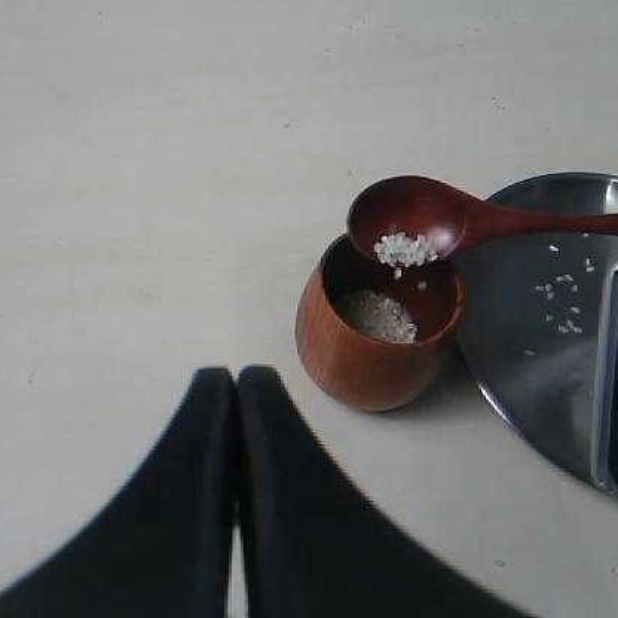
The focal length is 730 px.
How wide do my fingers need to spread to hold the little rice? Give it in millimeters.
Approx. 17 mm
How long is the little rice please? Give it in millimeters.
Approx. 27 mm
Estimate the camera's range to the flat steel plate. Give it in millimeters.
Approx. 407 mm
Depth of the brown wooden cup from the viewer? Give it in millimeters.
Approx. 326 mm
